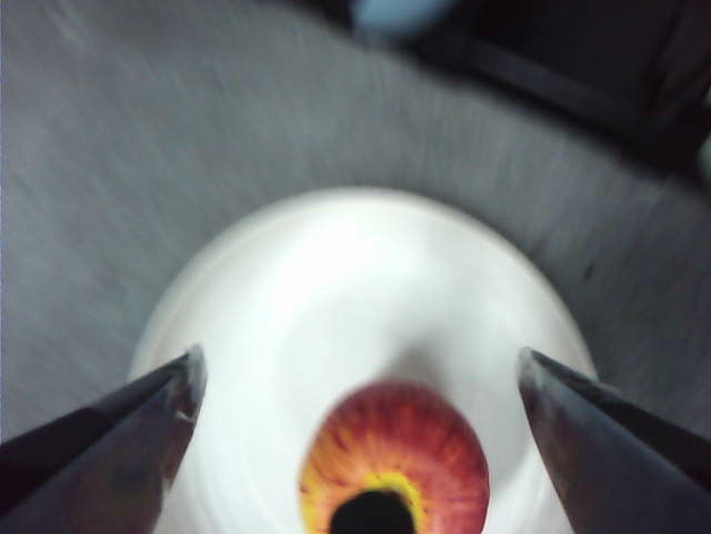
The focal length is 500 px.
Please tell me the depth of the point at <237, 128> as seen from the camera. Give it in cm. Tell me briefly. The camera depth at the point at <237, 128> is 27.0 cm.
what depth is the point at <577, 307> at
Give it in cm. Tell me briefly. The depth of the point at <577, 307> is 23.3 cm.
From the camera's point of view, is the point at <13, 41> more than 42 cm away? Return a boolean. False
